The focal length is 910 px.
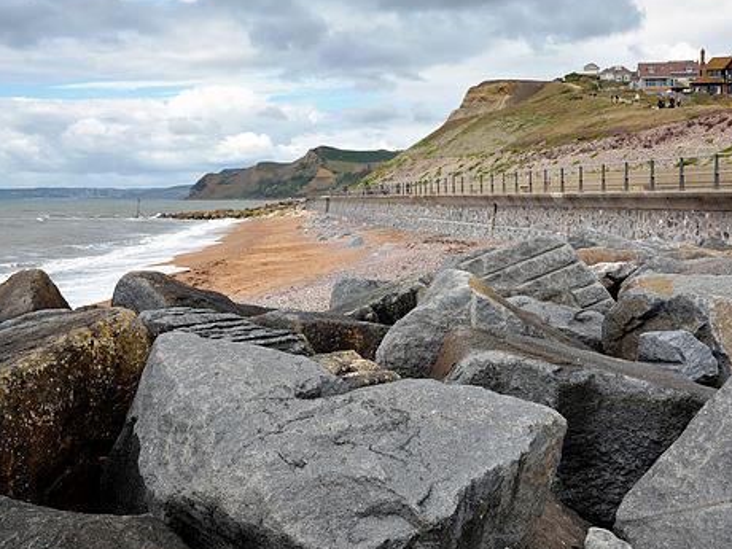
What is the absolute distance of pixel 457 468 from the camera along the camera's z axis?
378cm

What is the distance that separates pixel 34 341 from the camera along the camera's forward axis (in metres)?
4.93

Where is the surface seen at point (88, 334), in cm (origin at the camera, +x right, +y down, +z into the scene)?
(-147, 32, 488)

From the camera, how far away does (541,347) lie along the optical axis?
571 centimetres

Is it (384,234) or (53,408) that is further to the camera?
(384,234)

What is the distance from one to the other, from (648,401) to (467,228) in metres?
28.4

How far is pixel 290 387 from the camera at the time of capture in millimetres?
4459

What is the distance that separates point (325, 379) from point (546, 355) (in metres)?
1.52

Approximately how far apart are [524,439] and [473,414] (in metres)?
0.26

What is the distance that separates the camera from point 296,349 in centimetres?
605

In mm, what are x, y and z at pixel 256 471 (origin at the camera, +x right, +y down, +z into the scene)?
(-466, 845, 3928)

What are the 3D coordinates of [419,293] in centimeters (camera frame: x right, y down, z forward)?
(49, 18, 836)

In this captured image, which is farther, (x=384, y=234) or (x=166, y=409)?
(x=384, y=234)

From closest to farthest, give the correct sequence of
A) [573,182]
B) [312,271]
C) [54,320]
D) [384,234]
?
[54,320], [312,271], [573,182], [384,234]

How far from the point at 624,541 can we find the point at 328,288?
15802 millimetres

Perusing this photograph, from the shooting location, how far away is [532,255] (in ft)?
31.6

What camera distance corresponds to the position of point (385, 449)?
395 cm

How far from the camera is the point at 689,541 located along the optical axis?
14.4ft

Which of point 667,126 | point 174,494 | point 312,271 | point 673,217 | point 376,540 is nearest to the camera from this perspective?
point 376,540

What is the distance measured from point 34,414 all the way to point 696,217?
15891mm

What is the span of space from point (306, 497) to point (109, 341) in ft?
5.72

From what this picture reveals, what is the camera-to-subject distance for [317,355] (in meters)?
6.25

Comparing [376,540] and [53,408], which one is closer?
[376,540]
